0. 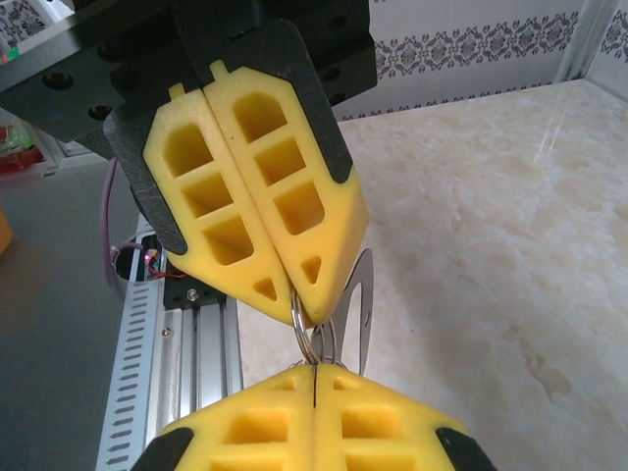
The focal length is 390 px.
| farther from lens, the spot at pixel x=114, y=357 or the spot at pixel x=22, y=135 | the spot at pixel x=22, y=135 |
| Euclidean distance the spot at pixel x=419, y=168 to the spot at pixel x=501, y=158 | 5.1in |
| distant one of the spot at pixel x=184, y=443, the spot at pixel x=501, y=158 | the spot at pixel x=501, y=158 |
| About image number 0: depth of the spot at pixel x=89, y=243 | 20.5in |
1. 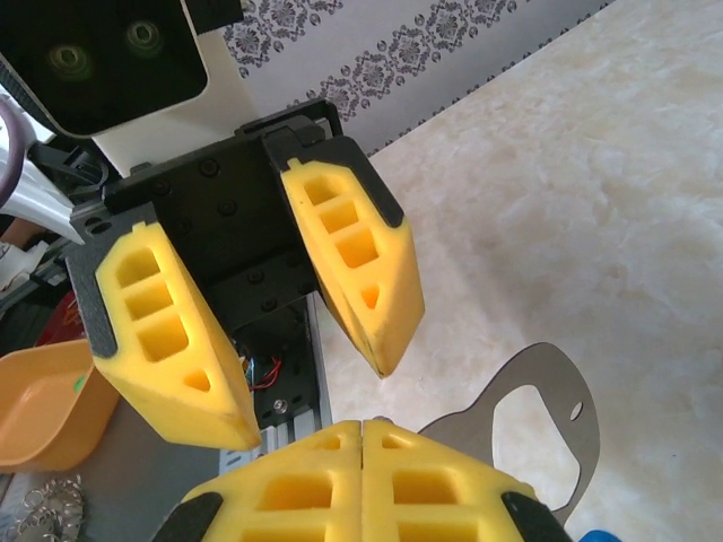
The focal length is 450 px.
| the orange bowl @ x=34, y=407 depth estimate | 25.8in |
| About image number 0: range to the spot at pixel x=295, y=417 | 2.7in |
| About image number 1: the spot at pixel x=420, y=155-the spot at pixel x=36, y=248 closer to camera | the spot at pixel x=420, y=155 |
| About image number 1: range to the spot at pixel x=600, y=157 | 16.3in |
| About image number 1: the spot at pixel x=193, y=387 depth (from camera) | 3.9in |
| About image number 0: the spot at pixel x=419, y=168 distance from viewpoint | 23.0in |
